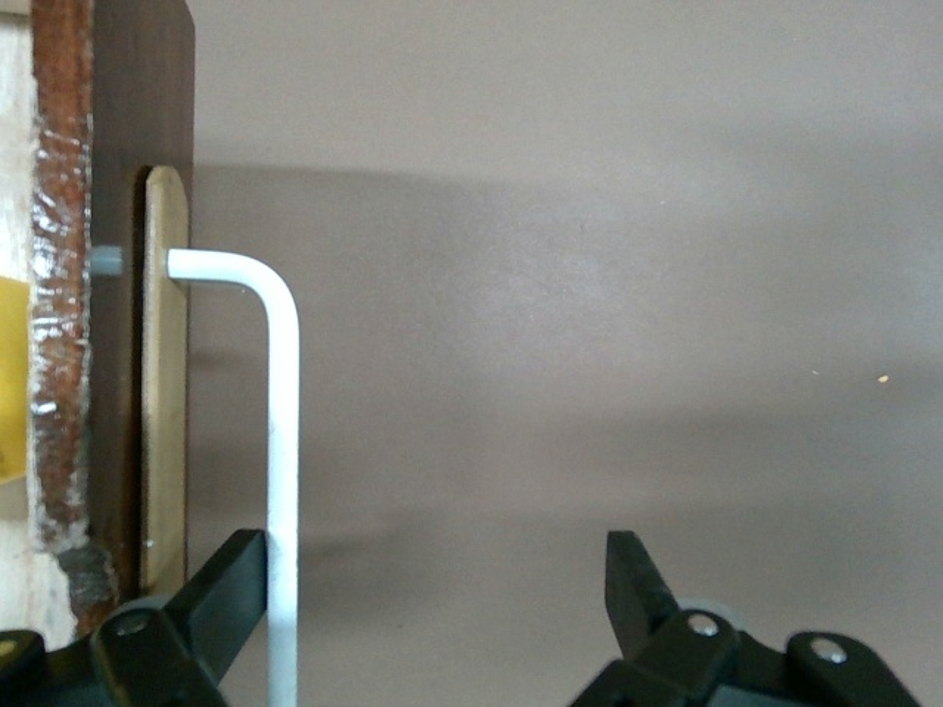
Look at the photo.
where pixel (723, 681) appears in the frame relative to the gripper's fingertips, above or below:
below
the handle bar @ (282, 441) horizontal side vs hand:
left
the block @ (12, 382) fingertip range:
0.119 m
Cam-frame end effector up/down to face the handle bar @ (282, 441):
up
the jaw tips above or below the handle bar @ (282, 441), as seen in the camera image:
below
